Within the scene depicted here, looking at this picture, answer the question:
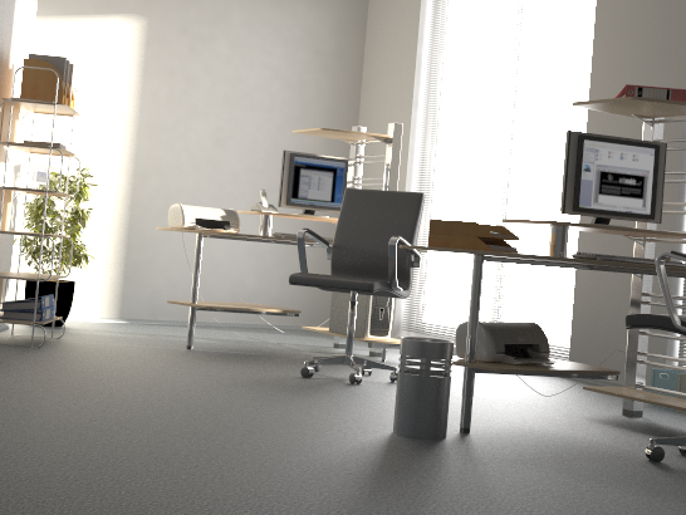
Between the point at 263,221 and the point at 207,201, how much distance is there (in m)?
1.70

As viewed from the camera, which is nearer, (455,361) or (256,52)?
(455,361)

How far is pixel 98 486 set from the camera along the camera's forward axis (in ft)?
9.95

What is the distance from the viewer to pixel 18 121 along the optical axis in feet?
22.0

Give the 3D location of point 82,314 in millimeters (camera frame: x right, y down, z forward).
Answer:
(-1929, 420, 8308)

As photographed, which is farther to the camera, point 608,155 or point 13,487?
point 608,155

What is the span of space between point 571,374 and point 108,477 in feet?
7.13

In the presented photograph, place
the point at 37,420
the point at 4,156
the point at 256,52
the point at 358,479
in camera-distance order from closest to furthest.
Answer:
1. the point at 358,479
2. the point at 37,420
3. the point at 4,156
4. the point at 256,52

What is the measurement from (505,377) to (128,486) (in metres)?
4.05

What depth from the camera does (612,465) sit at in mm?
4030

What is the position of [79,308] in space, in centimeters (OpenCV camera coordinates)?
(-195, 37, 830)

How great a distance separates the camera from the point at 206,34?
28.5 ft

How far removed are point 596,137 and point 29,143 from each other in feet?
10.3

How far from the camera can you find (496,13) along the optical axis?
8048 mm

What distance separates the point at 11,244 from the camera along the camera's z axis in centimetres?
718

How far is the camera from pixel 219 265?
8.85m

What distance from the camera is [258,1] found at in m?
8.90

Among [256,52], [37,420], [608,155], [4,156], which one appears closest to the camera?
[37,420]

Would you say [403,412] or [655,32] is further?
[655,32]

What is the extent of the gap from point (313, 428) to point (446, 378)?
543 millimetres

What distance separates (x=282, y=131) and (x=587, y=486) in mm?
5896

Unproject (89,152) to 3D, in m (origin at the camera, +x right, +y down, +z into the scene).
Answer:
(-1.88, -0.78, 8.27)

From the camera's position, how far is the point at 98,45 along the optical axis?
8258 millimetres
